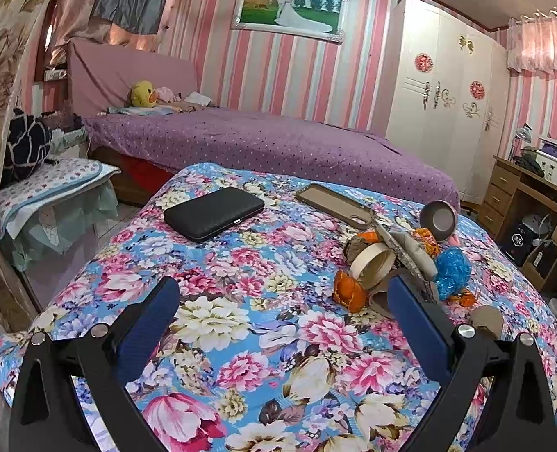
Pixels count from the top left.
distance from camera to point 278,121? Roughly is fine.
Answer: 183 cm
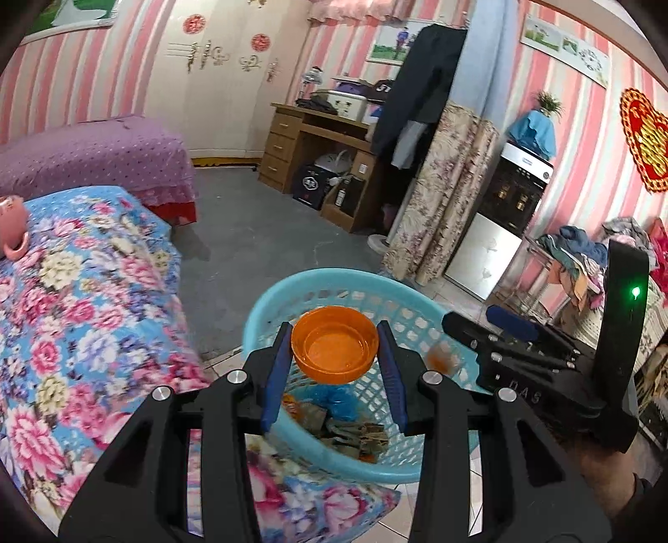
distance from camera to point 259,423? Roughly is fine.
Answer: 6 cm
